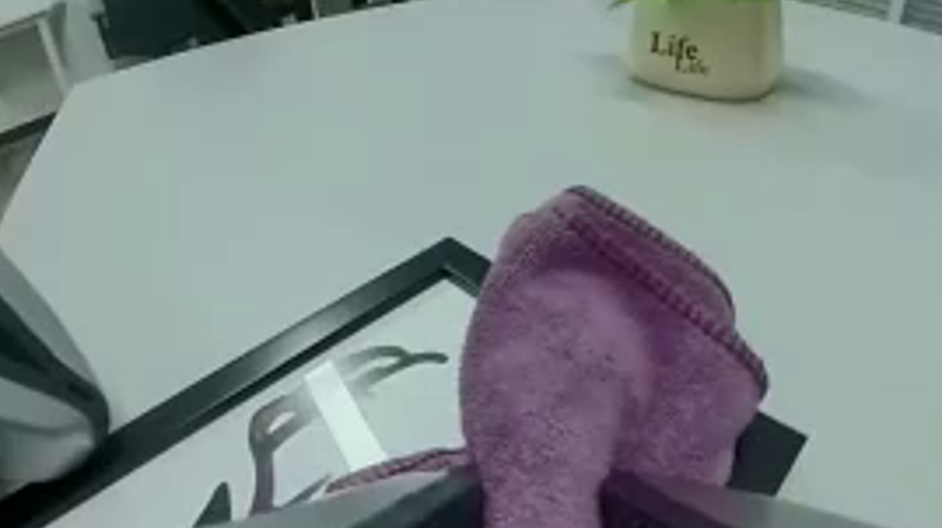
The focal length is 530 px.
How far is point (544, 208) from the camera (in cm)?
13.4
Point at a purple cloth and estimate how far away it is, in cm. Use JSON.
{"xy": [600, 361], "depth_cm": 11.8}
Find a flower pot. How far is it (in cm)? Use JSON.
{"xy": [702, 47], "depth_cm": 37.0}
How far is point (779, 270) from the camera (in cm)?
21.3
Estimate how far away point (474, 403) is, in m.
0.12
